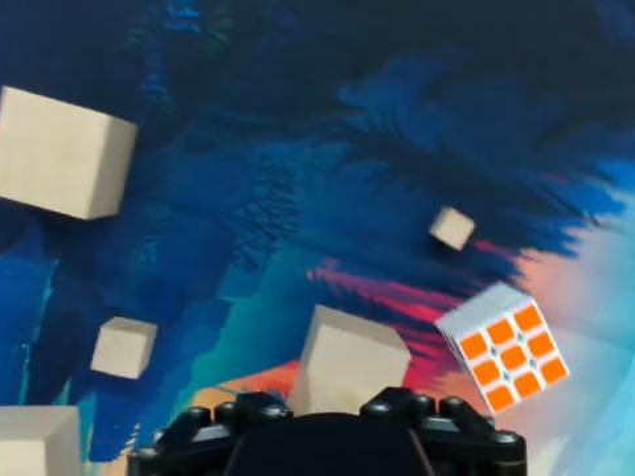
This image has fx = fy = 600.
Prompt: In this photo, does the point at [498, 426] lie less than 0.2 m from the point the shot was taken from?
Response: No.

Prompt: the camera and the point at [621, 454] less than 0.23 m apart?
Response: No.

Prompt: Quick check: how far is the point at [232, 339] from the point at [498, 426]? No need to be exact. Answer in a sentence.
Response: My estimate is 0.20 m.

